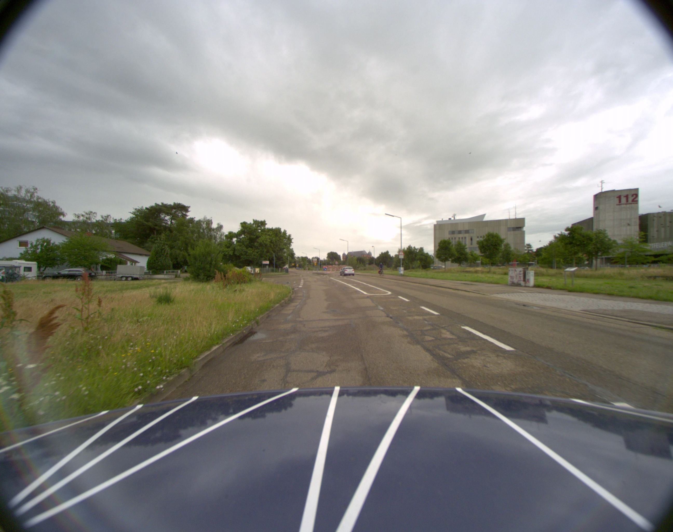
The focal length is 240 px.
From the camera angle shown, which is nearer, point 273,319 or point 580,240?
point 273,319

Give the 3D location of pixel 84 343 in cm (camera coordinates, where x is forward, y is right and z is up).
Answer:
(405, -434, -128)

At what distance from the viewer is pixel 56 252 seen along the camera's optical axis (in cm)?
3301

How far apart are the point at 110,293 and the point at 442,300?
18.1 m

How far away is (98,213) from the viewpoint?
254 ft

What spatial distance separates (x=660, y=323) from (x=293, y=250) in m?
75.7

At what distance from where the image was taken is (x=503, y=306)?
922cm

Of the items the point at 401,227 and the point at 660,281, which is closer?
the point at 660,281

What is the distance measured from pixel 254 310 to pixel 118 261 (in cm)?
4287

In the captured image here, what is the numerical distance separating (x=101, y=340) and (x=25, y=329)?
146 cm

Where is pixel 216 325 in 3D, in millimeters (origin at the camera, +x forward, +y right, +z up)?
(6036, -3099, -1439)

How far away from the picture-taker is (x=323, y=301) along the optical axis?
440 inches

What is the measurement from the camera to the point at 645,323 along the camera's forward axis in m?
6.03

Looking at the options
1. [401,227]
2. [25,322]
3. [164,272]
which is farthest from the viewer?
[164,272]

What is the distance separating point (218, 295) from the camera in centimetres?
1021

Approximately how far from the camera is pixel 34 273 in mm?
29369

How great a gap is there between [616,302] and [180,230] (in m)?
75.2

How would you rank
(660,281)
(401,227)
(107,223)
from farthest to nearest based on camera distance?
(107,223) → (401,227) → (660,281)

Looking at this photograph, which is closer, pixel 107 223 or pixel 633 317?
pixel 633 317

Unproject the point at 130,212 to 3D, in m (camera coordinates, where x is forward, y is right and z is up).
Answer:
(71.25, -62.53, 16.82)

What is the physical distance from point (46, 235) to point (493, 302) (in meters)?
55.9

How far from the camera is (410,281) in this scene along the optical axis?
25611 mm

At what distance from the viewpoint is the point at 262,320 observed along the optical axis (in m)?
7.02
